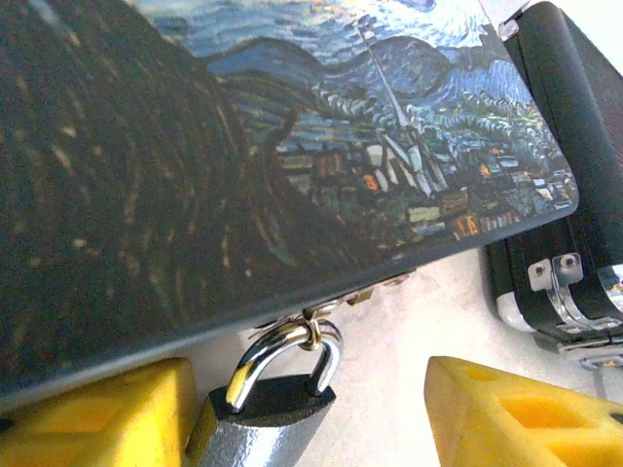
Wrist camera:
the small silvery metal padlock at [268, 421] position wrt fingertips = left: 9 mm / down: 1 mm / back: 11 mm
